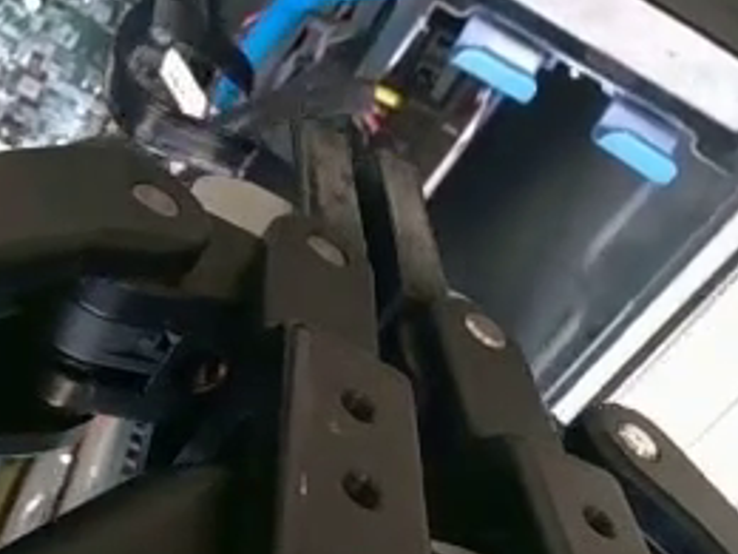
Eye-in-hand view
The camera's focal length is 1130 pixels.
Input: Where along the depth axis is the spot at (x=208, y=296), counting from the camera?
a) 0.411 metres
b) 0.218 metres
c) 0.116 metres
Output: c) 0.116 metres
Input: Where along the depth axis is the spot at (x=486, y=353), counting from the camera?
a) 0.127 metres
b) 0.082 metres
Output: a) 0.127 metres
Input: Where along the depth axis is the spot at (x=78, y=29), counting from the camera?
a) 0.995 metres
b) 0.589 metres
c) 0.349 metres
Output: c) 0.349 metres
Input: Where along the depth axis is the spot at (x=509, y=262), counting from the camera?
a) 0.633 metres
b) 0.295 metres
c) 1.359 metres
Output: b) 0.295 metres
Input: Where along the depth axis is the spot at (x=586, y=475), counting from the camera?
a) 0.103 metres
b) 0.157 metres
Output: a) 0.103 metres
Input: Where along the depth axis is the spot at (x=659, y=473), counting from the camera?
a) 0.117 metres
b) 0.215 metres
Output: a) 0.117 metres
Input: Need depth of the spot at (x=1, y=487) from the camera.
a) 0.052 metres
b) 0.218 metres
c) 0.106 metres
d) 0.447 metres
Output: d) 0.447 metres
